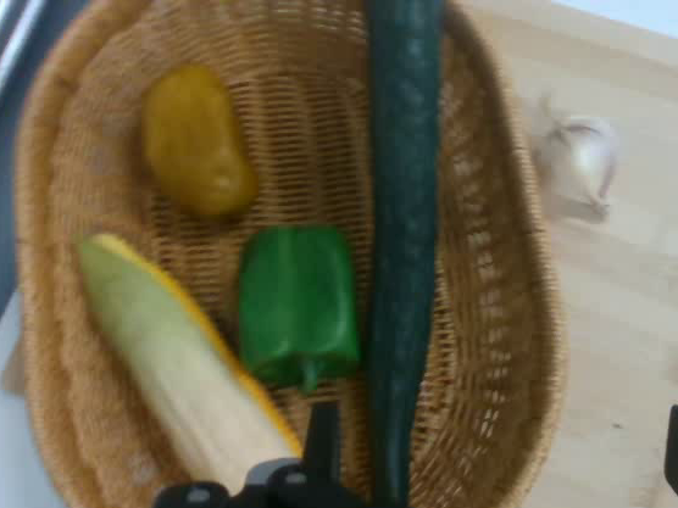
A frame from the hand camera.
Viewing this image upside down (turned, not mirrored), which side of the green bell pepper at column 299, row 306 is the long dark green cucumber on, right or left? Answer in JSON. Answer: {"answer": "left"}
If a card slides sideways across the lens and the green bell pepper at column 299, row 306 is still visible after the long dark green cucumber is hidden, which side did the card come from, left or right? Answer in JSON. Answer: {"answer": "right"}
